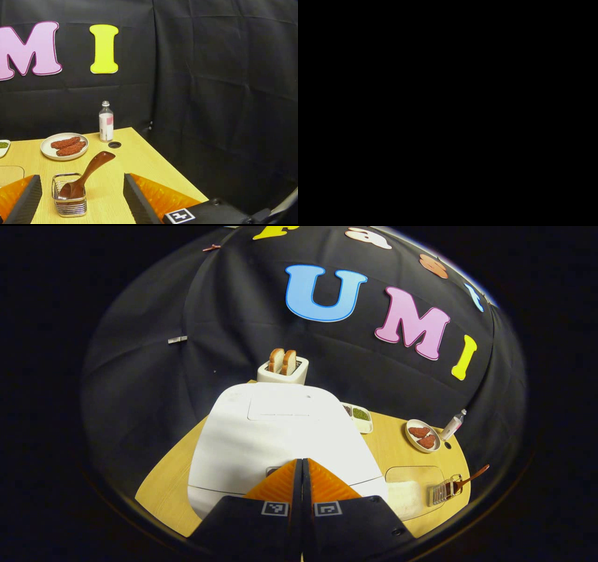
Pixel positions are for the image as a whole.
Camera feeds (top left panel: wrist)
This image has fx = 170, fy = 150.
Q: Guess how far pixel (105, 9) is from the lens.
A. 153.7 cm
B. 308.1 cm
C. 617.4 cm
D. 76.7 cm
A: D
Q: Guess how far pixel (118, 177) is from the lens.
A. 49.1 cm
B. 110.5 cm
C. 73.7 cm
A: A
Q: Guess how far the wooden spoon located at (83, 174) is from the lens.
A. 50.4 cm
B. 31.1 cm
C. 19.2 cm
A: B
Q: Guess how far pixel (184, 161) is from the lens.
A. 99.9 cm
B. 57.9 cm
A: A
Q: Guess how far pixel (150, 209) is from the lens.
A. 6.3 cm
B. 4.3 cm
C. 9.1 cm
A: C
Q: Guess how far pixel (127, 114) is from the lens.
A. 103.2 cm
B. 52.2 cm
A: A
